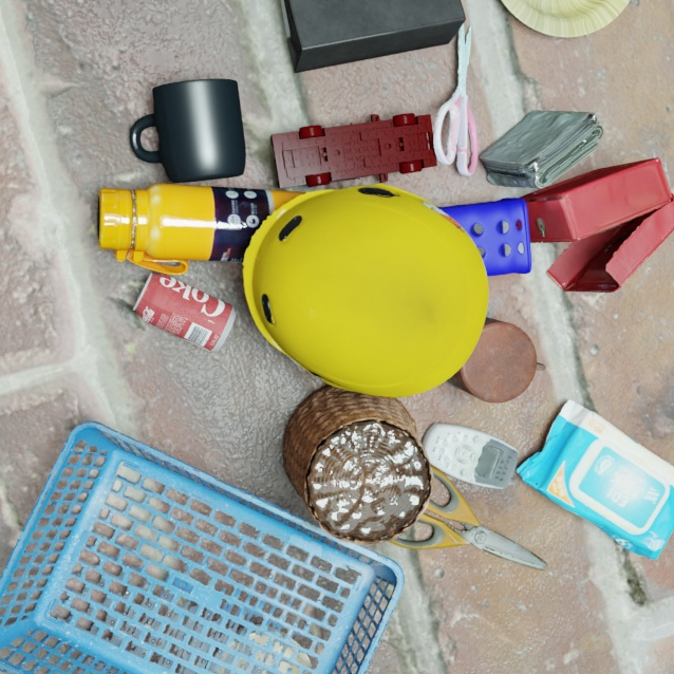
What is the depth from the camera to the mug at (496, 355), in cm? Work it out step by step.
Edges: (523, 330), (480, 399)
Physical size parallel to the image plane ≈ 9.0 cm
Size in pixels = √((523 − 480)² + (399 − 330)²) = 81 px
Focal length ≈ 970 px
Depth = focal length × physical size ÷ size in pixels = 970 × 9.0 ÷ 81 = 107.8 cm
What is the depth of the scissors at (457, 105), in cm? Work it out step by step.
Edges: (461, 26), (469, 176)
Physical size parallel to the image plane ≈ 16.2 cm
Size in pixels = √((469 − 461)² + (176 − 26)²) = 150 px
Depth = focal length × physical size ÷ size in pixels = 970 × 16.2 ÷ 150 = 104.8 cm
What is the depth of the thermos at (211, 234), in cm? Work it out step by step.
Edges: (99, 194), (299, 194)
Physical size parallel to the image plane ≈ 20.4 cm
Size in pixels = 299 − 99 = 200 px
Depth = focal length × physical size ÷ size in pixels = 970 × 20.4 ÷ 200 = 98.9 cm
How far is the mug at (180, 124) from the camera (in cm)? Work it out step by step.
Edges: (129, 130), (243, 130)
Physical size parallel to the image plane ≈ 11.6 cm
Size in pixels = 243 − 129 = 114 px
Depth = focal length × physical size ÷ size in pixels = 970 × 11.6 ÷ 114 = 98.7 cm
